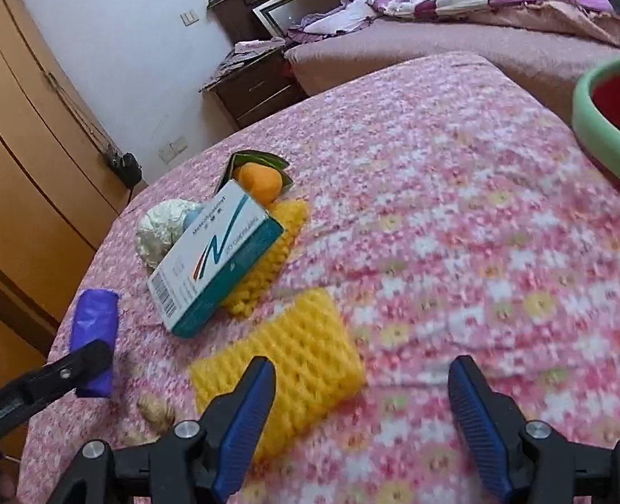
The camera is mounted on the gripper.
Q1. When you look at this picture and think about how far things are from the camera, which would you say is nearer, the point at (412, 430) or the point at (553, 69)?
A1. The point at (412, 430)

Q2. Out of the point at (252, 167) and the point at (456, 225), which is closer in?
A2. The point at (456, 225)

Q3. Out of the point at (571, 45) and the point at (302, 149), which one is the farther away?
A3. The point at (571, 45)

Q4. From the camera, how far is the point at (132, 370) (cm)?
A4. Approximately 21.7 centimetres

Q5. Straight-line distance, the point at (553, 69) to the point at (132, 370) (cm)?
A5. Approximately 77.4 centimetres

